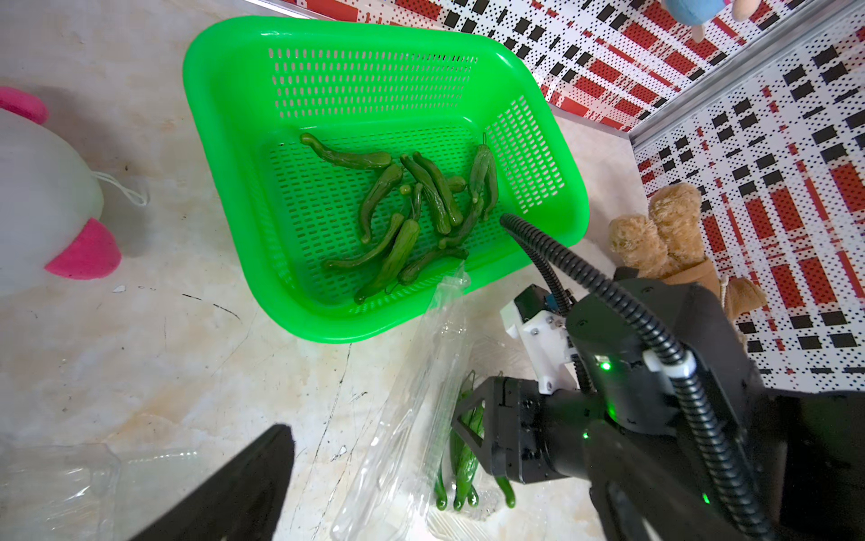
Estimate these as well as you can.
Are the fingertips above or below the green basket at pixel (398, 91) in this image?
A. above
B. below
B
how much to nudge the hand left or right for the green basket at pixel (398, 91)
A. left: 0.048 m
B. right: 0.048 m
A
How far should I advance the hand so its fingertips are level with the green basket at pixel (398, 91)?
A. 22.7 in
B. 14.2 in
B
